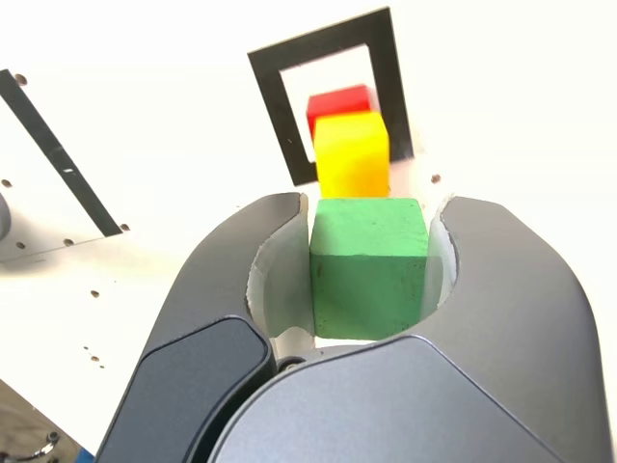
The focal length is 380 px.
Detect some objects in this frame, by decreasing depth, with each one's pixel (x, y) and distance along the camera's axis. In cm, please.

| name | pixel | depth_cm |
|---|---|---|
| red cube | [358, 98] | 23.5 |
| yellow cube | [352, 151] | 20.5 |

